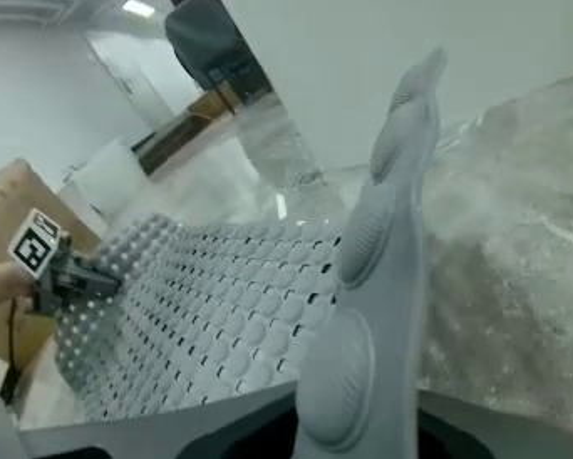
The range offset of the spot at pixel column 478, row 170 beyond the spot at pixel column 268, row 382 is 0.027 metres.
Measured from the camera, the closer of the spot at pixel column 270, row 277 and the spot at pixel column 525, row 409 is the spot at pixel column 525, row 409.
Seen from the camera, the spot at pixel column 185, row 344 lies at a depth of 0.242 metres.
